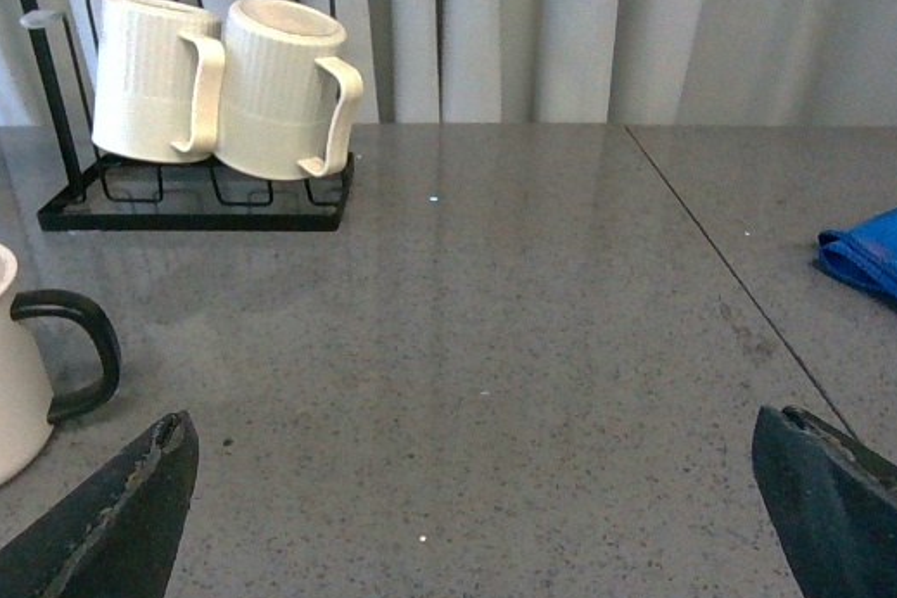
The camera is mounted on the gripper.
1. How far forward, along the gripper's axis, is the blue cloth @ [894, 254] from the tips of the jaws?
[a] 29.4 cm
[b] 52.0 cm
[a] 29.4 cm
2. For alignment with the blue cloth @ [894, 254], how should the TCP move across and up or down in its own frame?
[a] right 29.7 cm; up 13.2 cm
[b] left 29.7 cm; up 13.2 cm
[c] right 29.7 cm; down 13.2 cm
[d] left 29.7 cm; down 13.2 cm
[c] right 29.7 cm; down 13.2 cm
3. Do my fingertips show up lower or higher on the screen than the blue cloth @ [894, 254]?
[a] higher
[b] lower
[b] lower
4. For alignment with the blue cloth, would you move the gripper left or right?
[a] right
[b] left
[a] right
